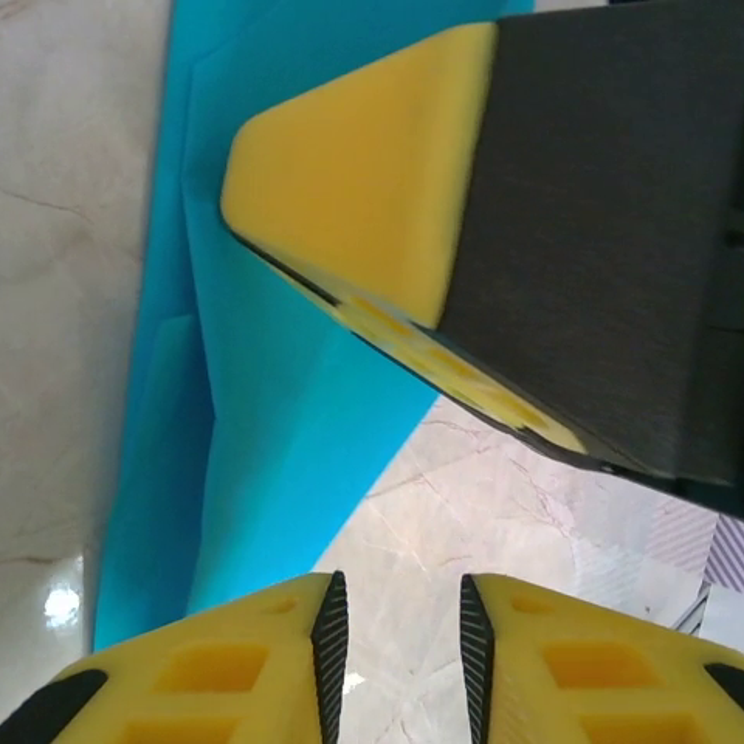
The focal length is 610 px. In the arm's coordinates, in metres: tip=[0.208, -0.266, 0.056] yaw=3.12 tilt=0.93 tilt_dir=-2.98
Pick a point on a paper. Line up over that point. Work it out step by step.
Paper: at (267, 450)
Going straight down, the gripper lands at: (236, 523)
Gap right in the picture: about 0.009 m
Gap up in the picture: about 0.012 m
Picture right, in the arm's axes = (cos(yaw), sin(yaw)) = (cos(3.12), sin(3.12)) = (-1.000, 0.022)
Picture up, in the arm's axes = (-sin(yaw), cos(yaw)) = (-0.022, -1.000)
Move = gap right * picture right + gap up * picture up = 0.009 * (-1.000, 0.022) + 0.012 * (-0.022, -1.000) = (-0.009, -0.012) m
Goal = tip + move = (0.208, -0.266) + (-0.009, -0.012) = (0.199, -0.278) m
Distance to move = sqrt((-0.009)^2 + (-0.012)^2) = 0.015 m
Lined up before moving (within 0.02 m)? 0.015 < 0.02, so yes
